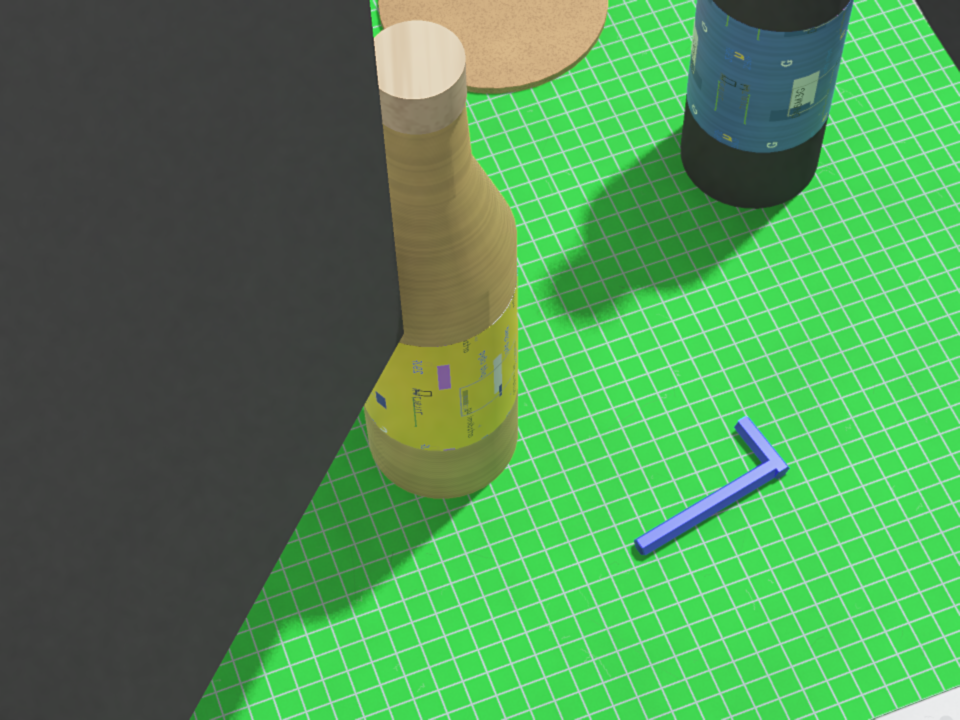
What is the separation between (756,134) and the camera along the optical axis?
78.4 centimetres

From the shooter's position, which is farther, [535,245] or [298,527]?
[535,245]

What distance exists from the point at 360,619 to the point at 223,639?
0.492ft

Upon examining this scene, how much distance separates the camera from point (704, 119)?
0.795 m

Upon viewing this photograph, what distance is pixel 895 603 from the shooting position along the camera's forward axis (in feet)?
2.411

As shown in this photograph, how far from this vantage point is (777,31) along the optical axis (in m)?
0.730

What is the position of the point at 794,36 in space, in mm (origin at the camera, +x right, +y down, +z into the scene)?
(118, -122, 732)

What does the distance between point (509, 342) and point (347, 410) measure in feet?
0.288

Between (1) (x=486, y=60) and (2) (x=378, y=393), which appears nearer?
(2) (x=378, y=393)

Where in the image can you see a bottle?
(444, 280)

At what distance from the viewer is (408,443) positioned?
72.6cm

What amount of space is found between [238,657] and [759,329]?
250mm

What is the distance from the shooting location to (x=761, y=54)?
742mm

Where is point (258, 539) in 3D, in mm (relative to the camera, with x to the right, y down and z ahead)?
(-67, 54, 587)

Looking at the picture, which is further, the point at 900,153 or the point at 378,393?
the point at 900,153

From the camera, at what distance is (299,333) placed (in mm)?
554

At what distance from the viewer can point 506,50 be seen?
34.27 inches

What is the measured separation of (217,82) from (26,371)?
3.25 inches
